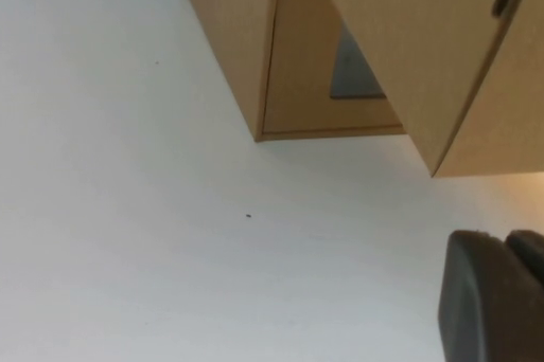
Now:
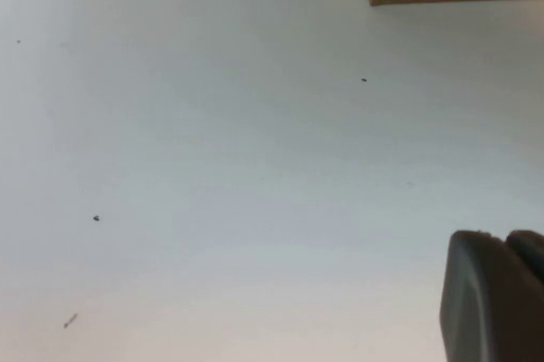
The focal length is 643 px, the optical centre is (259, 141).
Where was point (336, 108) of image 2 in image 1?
[222, 245]
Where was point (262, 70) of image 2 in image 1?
[149, 208]
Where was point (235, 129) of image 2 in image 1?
[121, 271]
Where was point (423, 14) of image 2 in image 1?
[302, 149]
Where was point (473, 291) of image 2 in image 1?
on the gripper
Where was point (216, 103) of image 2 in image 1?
[102, 244]
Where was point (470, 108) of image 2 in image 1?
[346, 240]
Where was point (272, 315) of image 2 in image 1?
out of view
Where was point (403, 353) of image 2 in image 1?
out of view
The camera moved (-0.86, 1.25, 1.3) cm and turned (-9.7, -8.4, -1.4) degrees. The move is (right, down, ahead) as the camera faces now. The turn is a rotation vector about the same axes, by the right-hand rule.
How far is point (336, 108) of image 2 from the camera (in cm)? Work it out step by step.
Same point in image 1: (222, 245)
Lens distortion: small
With the camera's turn undone = (222, 245) rotated by (9.7, 8.4, 1.4) degrees = (315, 135)
Parallax in y = 135 - 108 = 27 px
Pixels from centre = 135 - 141 = -6 px
Depth = (focal length * move down - pixels from centre * move ahead) / parallax = (643 * 1.25 - (-6) * 1.3) / 27 = (803.75 - (-7.8)) / 27 = 811.55 / 27 = 30.1 cm
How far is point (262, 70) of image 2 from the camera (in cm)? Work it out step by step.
Same point in image 1: (149, 208)
Lens distortion: small
With the camera's turn undone = (149, 208) rotated by (9.7, 8.4, 1.4) degrees = (244, 97)
Parallax in y = 97 - 70 = 27 px
Pixels from centre = 97 - 141 = -44 px
Depth = (focal length * move down - pixels from centre * move ahead) / parallax = (643 * 1.25 - (-44) * 1.3) / 27 = (803.75 - (-57.2)) / 27 = 860.95 / 27 = 31.9 cm
